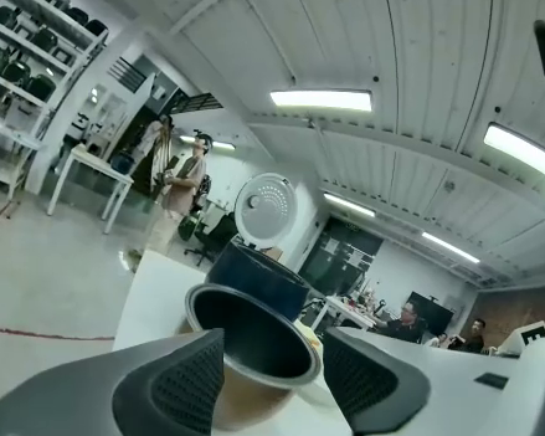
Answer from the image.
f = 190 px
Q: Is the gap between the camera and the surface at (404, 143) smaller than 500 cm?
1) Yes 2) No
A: 1)
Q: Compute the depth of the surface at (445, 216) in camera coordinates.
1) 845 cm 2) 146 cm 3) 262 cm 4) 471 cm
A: 3)
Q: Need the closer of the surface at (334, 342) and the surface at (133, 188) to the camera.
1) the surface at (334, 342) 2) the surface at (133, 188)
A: 1)
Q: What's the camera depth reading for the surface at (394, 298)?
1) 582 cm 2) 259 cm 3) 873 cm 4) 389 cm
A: 4)
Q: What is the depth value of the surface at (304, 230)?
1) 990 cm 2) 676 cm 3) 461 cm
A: 3)
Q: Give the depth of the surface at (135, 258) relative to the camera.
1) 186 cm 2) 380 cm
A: 1)
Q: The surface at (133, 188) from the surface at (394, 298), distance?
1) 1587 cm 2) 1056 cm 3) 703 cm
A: 3)
